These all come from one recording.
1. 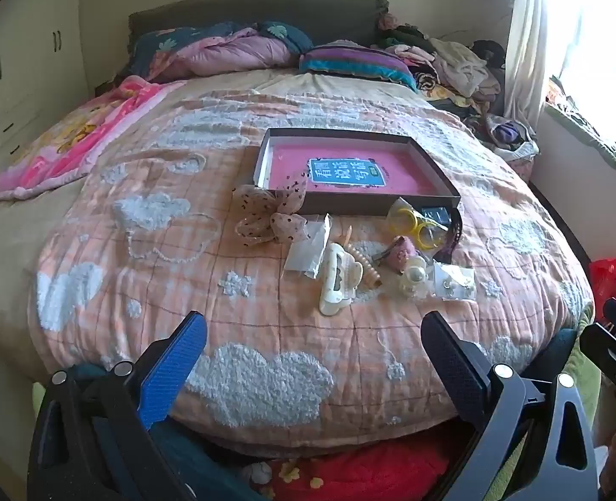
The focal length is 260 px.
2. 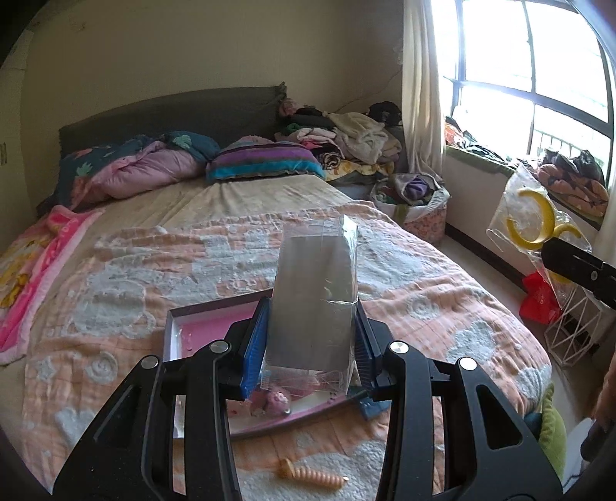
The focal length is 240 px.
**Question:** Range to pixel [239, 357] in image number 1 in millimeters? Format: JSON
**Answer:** {"answer_mm": 230}

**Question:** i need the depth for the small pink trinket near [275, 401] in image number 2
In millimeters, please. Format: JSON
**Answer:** {"answer_mm": 230}

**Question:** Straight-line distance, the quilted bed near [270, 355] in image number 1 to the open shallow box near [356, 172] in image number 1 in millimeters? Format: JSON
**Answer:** {"answer_mm": 322}

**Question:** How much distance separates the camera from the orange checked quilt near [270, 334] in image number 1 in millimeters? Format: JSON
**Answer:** {"answer_mm": 245}

